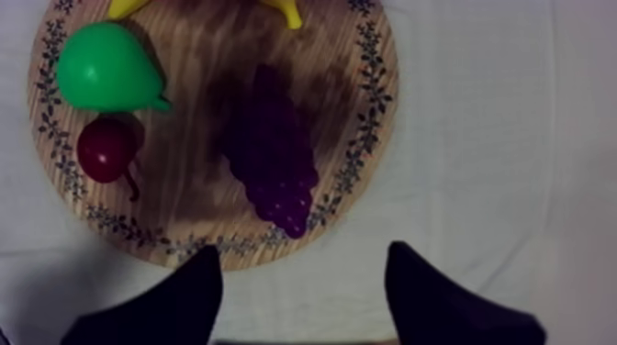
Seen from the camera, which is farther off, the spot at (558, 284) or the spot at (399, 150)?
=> The spot at (558, 284), by depth.
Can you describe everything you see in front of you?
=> A round wooden board with a leafy border rests on a pale cloth. On it are a green pear, a dark red cherry, a bunch of purple grapes and part of something yellow at the top edge, all looking like toys. Two dark gripper fingers reach in from the bottom of the view.
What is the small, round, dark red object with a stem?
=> A toy cherry
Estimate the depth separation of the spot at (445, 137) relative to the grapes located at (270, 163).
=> by 8.5 centimeters
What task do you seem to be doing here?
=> I seem to be picking up or placing toy fruit on a round wooden board.
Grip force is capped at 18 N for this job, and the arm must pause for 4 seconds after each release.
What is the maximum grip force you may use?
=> 18 N
